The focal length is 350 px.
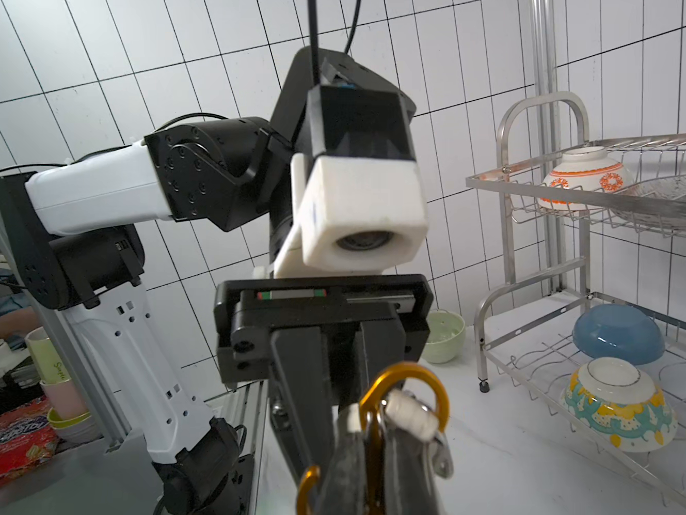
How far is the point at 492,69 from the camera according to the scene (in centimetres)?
68.5

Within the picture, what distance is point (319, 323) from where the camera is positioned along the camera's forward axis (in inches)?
5.73

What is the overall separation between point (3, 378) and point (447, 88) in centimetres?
139.9

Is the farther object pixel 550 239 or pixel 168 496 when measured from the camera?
pixel 550 239

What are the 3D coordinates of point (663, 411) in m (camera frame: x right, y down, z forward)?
(0.356, 0.159, 0.355)

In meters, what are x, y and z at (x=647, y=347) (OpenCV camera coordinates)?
(0.426, 0.117, 0.448)

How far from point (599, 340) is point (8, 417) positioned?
1.184 metres

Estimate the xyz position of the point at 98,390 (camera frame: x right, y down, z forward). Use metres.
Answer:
(-0.446, 0.228, 0.687)

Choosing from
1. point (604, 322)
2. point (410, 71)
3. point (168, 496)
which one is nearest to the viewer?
point (168, 496)

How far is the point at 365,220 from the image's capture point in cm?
8.8

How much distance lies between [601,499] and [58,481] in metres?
0.868

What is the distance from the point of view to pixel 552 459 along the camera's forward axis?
433mm

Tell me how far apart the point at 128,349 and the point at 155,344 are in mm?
27

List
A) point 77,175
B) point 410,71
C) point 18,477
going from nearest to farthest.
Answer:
1. point 77,175
2. point 410,71
3. point 18,477

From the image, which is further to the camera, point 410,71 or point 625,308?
point 410,71

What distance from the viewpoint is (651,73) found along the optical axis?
49.7 cm

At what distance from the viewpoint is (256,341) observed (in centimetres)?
14.2

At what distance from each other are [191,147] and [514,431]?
52.3 centimetres

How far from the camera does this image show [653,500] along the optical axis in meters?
0.358

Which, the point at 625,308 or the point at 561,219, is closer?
the point at 625,308

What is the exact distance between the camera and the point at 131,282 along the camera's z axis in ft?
1.312

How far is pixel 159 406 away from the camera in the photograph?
41.6 centimetres

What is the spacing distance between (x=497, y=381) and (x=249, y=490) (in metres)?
0.424
